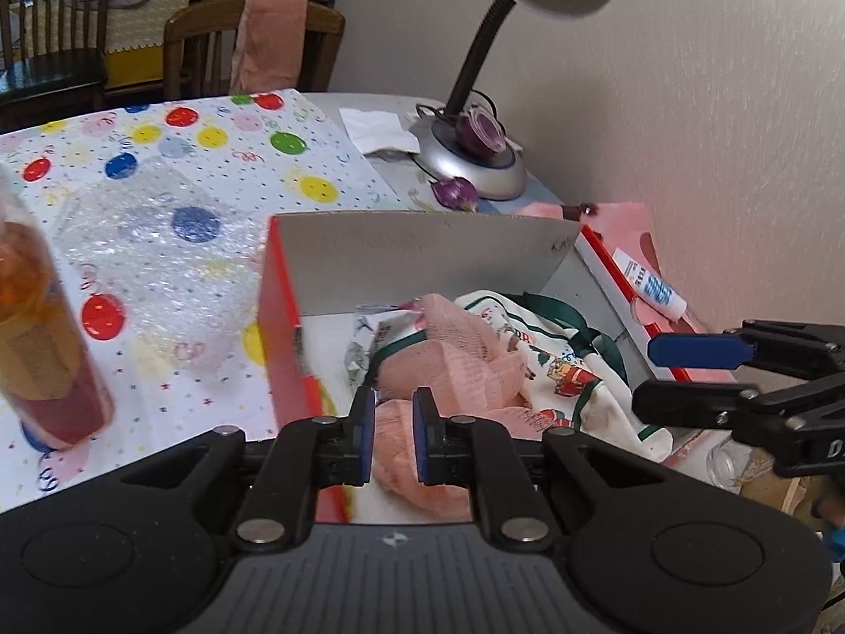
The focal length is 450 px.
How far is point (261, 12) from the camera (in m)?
0.823
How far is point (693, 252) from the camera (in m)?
0.514
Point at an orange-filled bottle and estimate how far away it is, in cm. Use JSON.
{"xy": [5, 300], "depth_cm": 13.6}
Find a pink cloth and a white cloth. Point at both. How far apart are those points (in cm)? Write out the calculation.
Pink cloth: at (265, 61), depth ≈ 90.6 cm
White cloth: at (372, 132), depth ≈ 56.4 cm
Gap in the image plane ≈ 40.9 cm
Depth gap = 90.6 - 56.4 = 34.2 cm
Total distance = √(gap in the image plane² + depth gap²) = √(40.9² + 34.2²) = 53.3 cm
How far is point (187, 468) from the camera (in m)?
0.075
